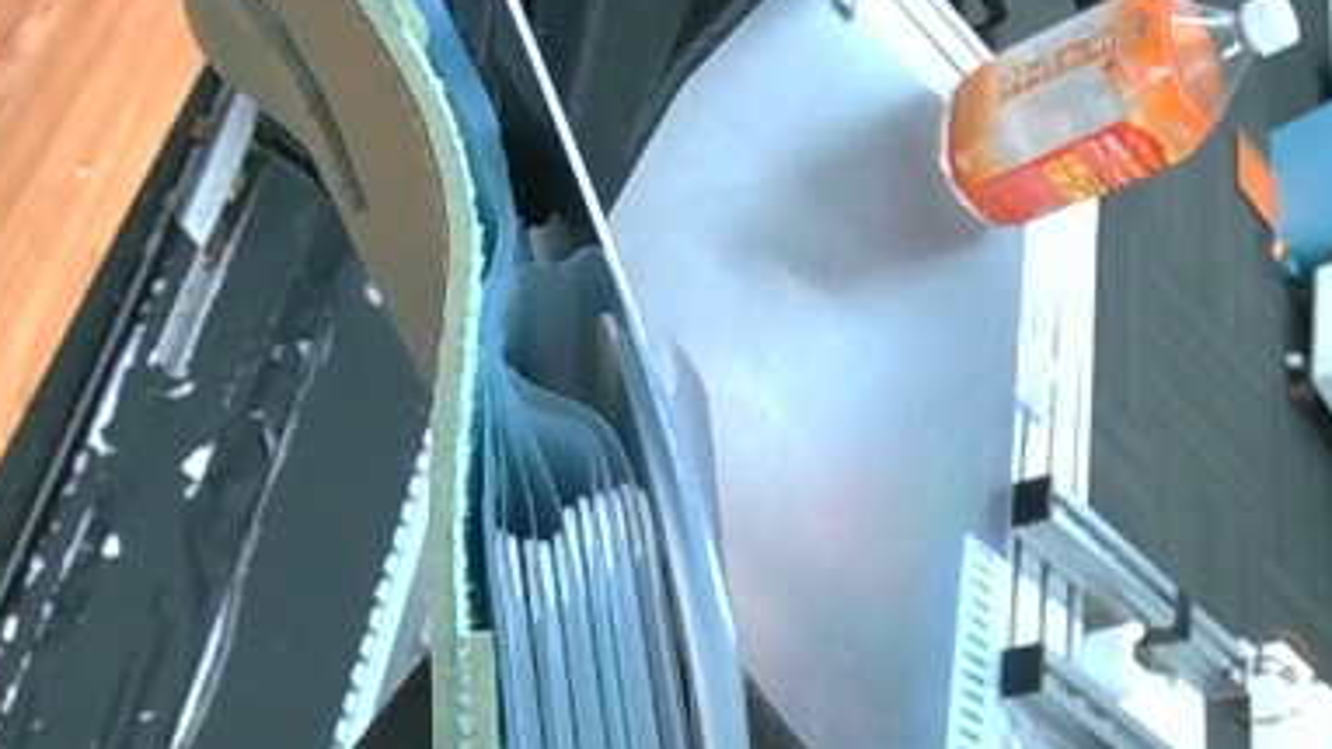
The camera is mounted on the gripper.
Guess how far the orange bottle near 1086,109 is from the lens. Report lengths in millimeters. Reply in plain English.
Measured from the camera, the orange bottle near 1086,109 is 851 mm away.
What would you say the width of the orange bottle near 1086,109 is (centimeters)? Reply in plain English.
The orange bottle near 1086,109 is roughly 10.0 cm across.
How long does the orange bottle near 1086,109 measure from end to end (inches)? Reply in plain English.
Taking its longest dimension, the orange bottle near 1086,109 measures about 8.1 in.
